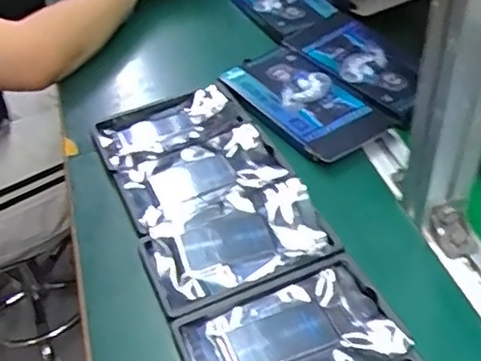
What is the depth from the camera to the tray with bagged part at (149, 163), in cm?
58.8
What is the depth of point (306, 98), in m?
0.640
